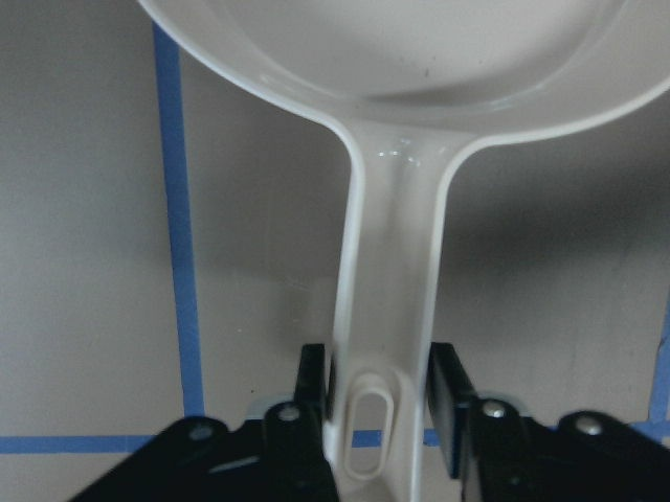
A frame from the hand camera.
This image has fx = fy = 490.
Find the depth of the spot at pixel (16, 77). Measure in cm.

20.1 cm

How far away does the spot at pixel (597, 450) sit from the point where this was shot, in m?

0.095 m

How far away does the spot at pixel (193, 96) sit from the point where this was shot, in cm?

20.6 cm

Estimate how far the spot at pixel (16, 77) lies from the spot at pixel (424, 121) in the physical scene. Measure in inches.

6.7 in

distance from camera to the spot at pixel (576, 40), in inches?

7.9 in

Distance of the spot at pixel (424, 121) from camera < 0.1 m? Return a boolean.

False

